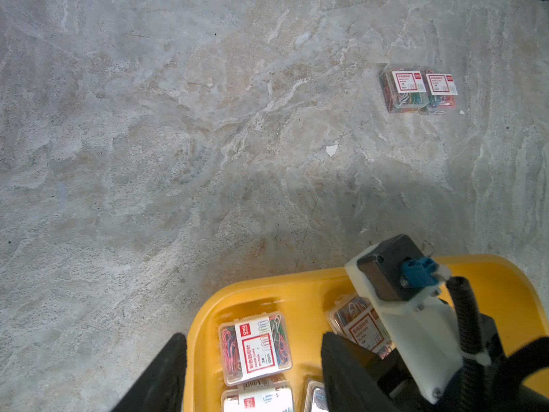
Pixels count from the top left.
Question: Give me the depth of the spot at (305, 192). A rough figure will do. Use a full sentence.
Answer: From the viewpoint of this photo, the spot at (305, 192) is 31 cm away.

Question: is the spot at (17, 298) closer than 10 cm to the camera
Answer: nope

Question: In this picture, how far from the camera is the spot at (517, 216)? A rough figure will do. Use a full sentence.
Answer: The estimated depth of the spot at (517, 216) from the camera is 38 cm.

Question: Checking: how far is the spot at (526, 135) from the spot at (228, 47)? A rough figure will do. Use a full sentence.
Answer: The spot at (526, 135) and the spot at (228, 47) are 51 cm apart.

